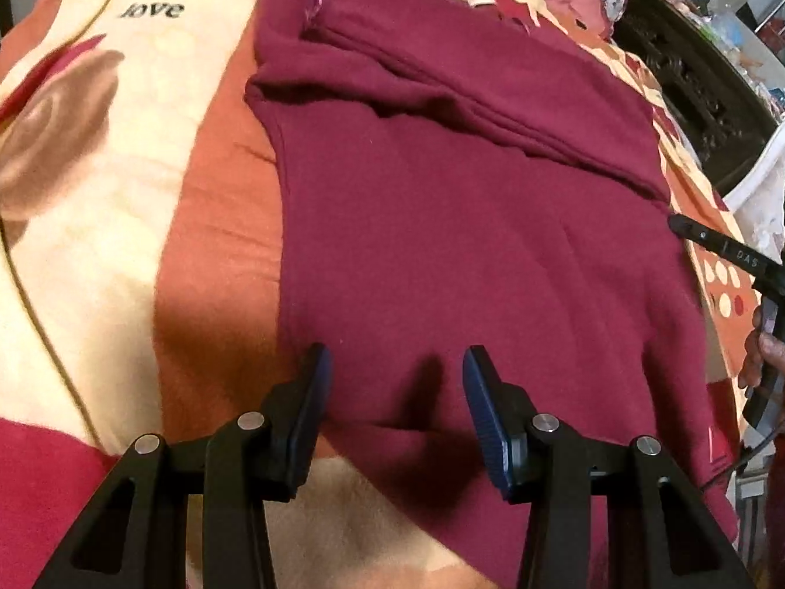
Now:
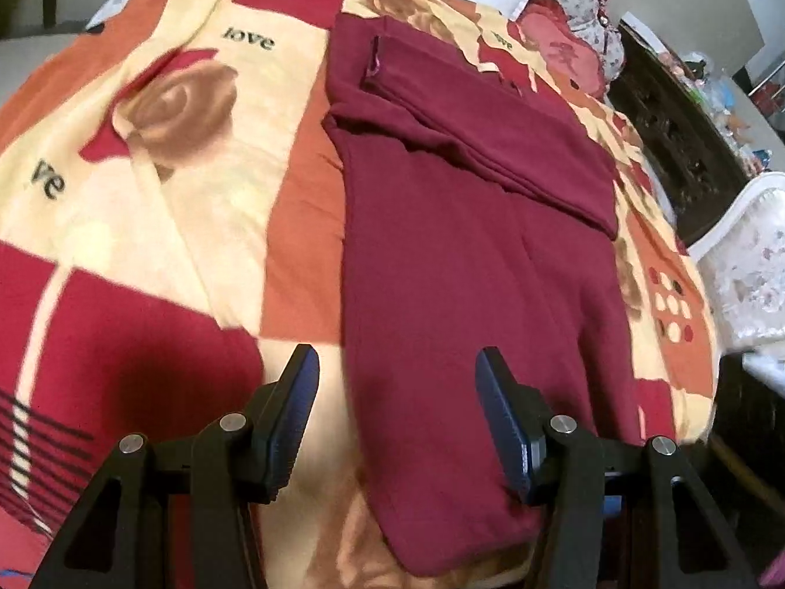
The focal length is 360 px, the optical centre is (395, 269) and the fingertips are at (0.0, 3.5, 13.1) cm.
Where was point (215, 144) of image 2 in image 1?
[83, 165]
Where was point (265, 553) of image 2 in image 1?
out of view
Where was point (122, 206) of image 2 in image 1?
out of view
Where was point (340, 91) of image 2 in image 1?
[268, 48]
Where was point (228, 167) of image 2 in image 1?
[95, 197]
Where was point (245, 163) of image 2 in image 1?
[120, 184]
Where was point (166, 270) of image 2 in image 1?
[27, 382]
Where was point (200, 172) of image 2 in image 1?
[59, 215]
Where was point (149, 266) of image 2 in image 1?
[6, 380]
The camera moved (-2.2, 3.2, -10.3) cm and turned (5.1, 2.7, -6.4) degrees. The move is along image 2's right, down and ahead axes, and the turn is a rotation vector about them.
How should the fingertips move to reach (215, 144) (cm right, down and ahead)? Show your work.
Match in image 1: (83, 165)
Lens distortion: too large to triangulate
Depth by eye ≈ 21.4 cm
Right of the camera ≈ -12.3 cm
Down from the camera ≈ -8.6 cm
From the fingertips = (right, down, depth) − fingertips = (-12.3, -8.6, 21.4) − (0.0, 3.5, 13.1) = (-12.3, -12.1, 8.3) cm
Between the fingers? no
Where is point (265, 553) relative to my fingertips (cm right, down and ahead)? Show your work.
Match in image 1: out of view, so can't triangulate
Depth by eye ≈ 13.4 cm
Right of the camera ≈ -6.7 cm
Down from the camera ≈ 14.7 cm
From the fingertips = (right, down, depth) − fingertips = (-6.7, 14.7, 13.4) − (0.0, 3.5, 13.1) = (-6.7, 11.2, 0.3) cm
Between the fingers? no
